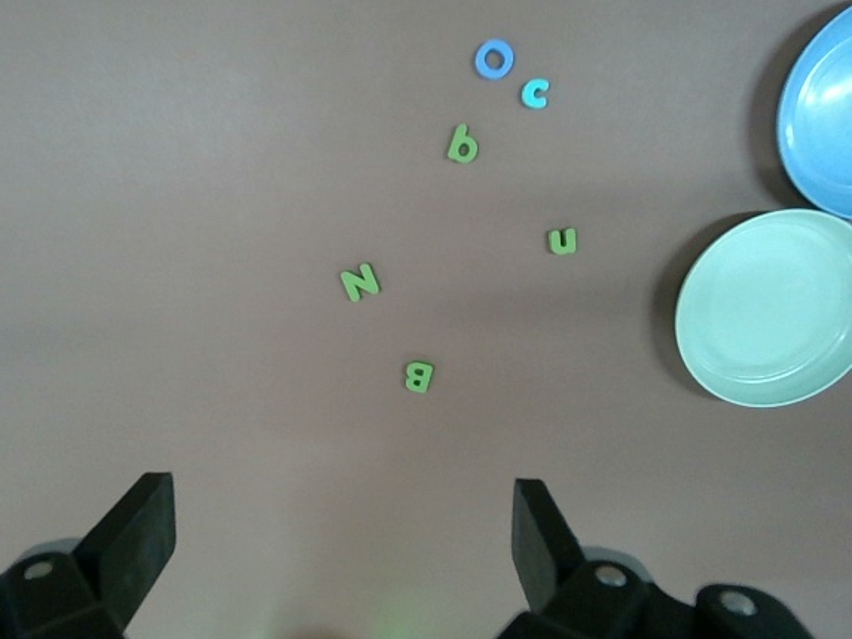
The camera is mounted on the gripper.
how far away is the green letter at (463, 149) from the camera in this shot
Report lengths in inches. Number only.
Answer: 21.2
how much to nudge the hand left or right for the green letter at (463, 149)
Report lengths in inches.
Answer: right by 3.4
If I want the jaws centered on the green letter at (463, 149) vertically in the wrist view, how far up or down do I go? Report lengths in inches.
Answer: up by 6.3
